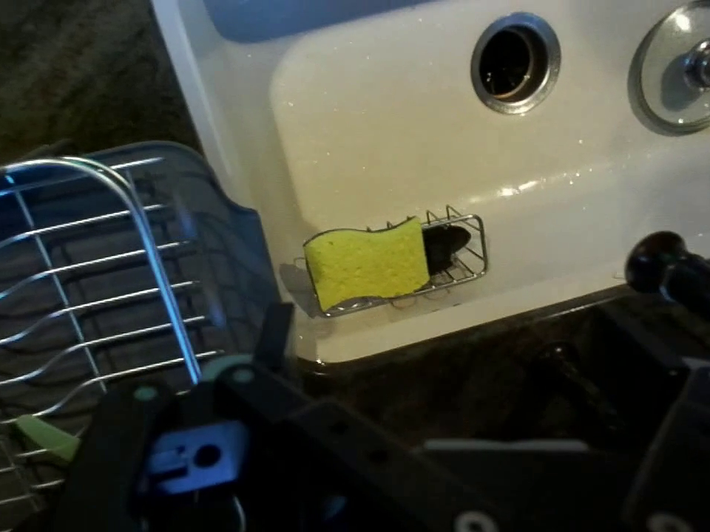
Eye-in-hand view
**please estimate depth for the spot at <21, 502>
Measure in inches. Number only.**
17.5

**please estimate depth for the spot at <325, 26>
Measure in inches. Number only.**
23.4

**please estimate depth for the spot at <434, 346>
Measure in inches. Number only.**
20.2

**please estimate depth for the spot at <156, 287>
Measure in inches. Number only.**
15.8

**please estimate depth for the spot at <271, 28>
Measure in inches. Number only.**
22.7

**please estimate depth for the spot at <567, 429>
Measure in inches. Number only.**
22.5

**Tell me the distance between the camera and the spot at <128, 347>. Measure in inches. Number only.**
16.4

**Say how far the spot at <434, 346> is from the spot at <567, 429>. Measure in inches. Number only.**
7.2

